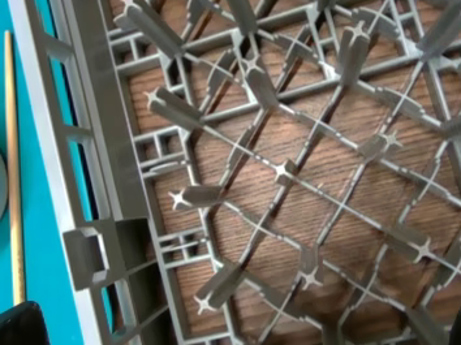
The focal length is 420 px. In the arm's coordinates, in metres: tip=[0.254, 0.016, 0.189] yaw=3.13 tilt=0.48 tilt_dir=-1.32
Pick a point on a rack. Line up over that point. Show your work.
Rack: at (356, 173)
Spot straight below the gripper: (285, 233)
Offset right in the picture ≈ 0.046 m
Offset up in the picture ≈ 0.040 m
Picture right, in the arm's axes = (cos(yaw), sin(yaw)) = (cos(3.13), sin(3.13)) = (-1.000, 0.012)
Picture up, in the arm's axes = (-sin(yaw), cos(yaw)) = (-0.012, -1.000)
Move = offset right * picture right + offset up * picture up = 0.046 * (-1.000, 0.012) + 0.040 * (-0.012, -1.000) = (-0.046, -0.039) m
Target = tip + move = (0.254, 0.016) + (-0.046, -0.039) = (0.208, -0.023) m
Length of the move = sqrt((-0.046)^2 + (-0.039)^2) = 0.060 m
Lined up before the move (within 0.02 m)? 0.060 >= 0.02, so no
